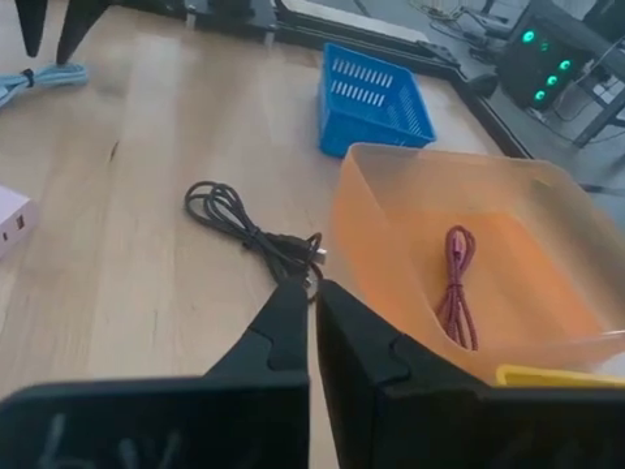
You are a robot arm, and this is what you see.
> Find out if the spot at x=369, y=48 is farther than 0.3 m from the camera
Yep
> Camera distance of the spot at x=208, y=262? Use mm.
About 298 mm.
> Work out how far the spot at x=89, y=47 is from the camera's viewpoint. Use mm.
Approximately 425 mm.
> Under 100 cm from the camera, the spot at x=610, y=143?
Nope
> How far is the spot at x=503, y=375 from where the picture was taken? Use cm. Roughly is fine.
25 cm from the camera.
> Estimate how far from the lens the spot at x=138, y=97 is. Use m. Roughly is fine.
Maybe 0.40 m.
